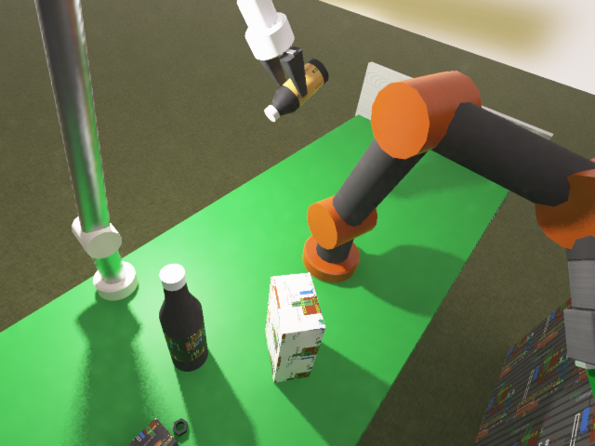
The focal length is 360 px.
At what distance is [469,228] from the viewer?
0.921 meters

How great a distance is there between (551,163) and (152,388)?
0.636m

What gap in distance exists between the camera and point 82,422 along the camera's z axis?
521mm

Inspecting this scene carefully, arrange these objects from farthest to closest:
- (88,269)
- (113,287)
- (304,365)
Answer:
(88,269) → (113,287) → (304,365)

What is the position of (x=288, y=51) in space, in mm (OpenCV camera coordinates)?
(-15, -297, 616)

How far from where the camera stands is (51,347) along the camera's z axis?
59.1 cm

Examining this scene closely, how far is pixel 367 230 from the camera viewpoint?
2.281 feet

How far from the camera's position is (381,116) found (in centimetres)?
45.7

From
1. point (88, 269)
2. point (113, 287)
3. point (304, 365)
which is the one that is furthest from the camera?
point (88, 269)

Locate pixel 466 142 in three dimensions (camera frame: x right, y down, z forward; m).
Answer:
(0.201, -0.096, 0.425)

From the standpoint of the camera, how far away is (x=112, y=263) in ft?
2.017

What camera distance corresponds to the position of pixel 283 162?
102.9cm

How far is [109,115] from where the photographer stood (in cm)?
225.0

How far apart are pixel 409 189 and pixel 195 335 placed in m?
0.724

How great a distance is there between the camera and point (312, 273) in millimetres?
747

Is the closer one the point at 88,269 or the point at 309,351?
the point at 309,351

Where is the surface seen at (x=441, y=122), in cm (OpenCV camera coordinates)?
(16.7, -11.7, 41.3)

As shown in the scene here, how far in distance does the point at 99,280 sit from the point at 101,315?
6.3 centimetres

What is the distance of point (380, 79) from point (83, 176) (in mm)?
973

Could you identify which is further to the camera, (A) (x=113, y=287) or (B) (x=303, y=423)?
(A) (x=113, y=287)

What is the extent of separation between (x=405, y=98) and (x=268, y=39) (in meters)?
0.296

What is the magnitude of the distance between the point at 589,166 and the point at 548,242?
1.797 metres
